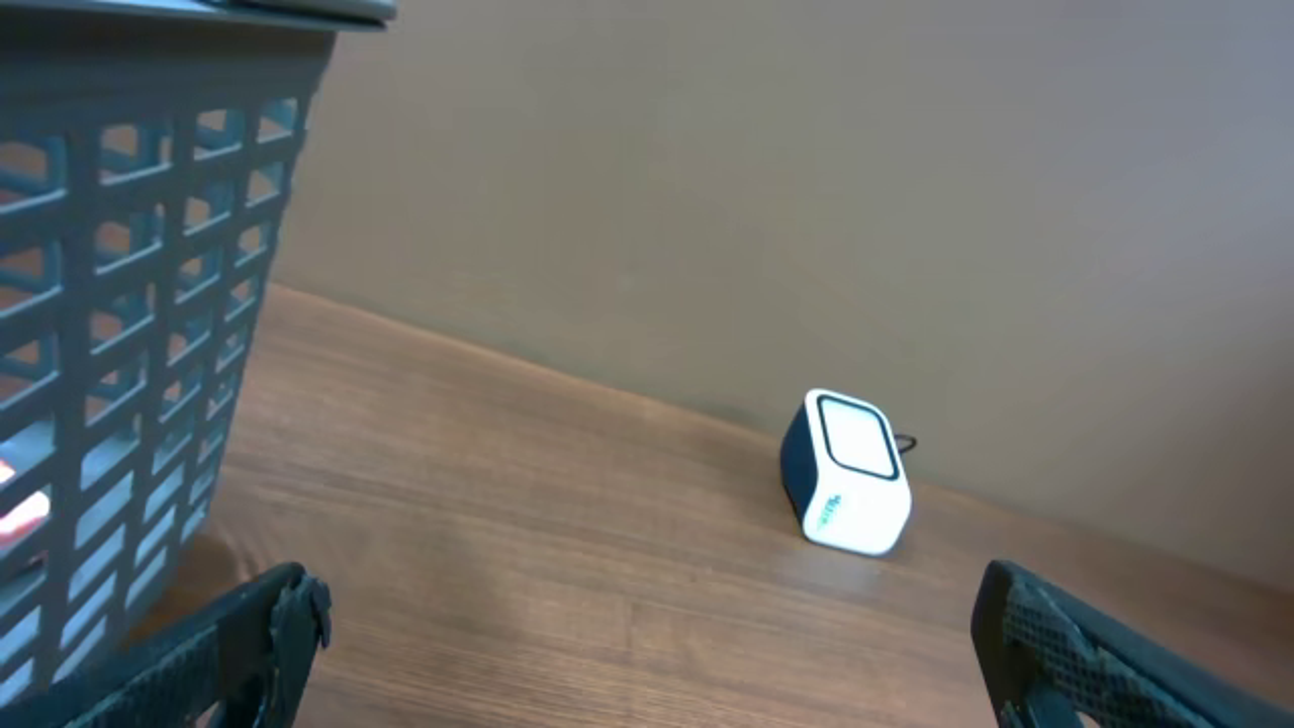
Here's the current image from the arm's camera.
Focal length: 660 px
<question>Depth reading at the white box-shaped scanner? Give it in millimetres. Just the number.</question>
<answer>544</answer>
<question>gripper aperture needed for the white box-shaped scanner? Give it in millimetres. Just the number.</question>
<answer>100</answer>
<question>How long is the white box-shaped scanner, measured along its longest visible side? Give it in millimetres. Just the number.</question>
<answer>148</answer>
